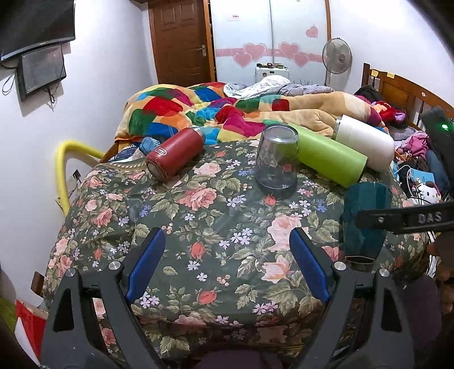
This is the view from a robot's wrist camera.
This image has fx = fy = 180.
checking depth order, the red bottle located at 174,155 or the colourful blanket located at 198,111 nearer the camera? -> the red bottle
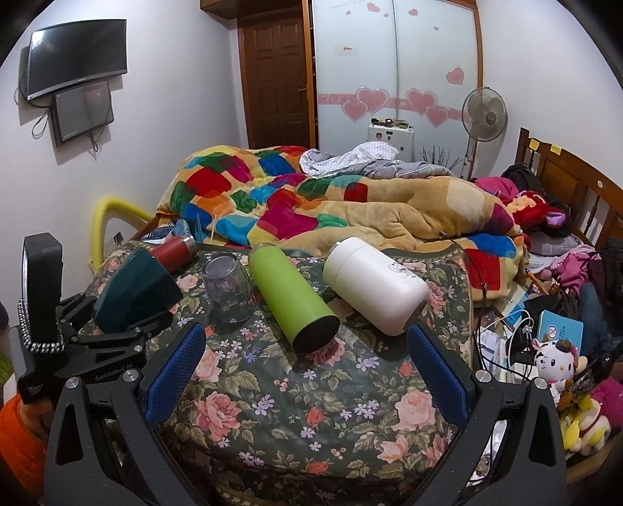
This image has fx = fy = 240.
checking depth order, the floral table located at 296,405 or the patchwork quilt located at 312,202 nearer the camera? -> the floral table
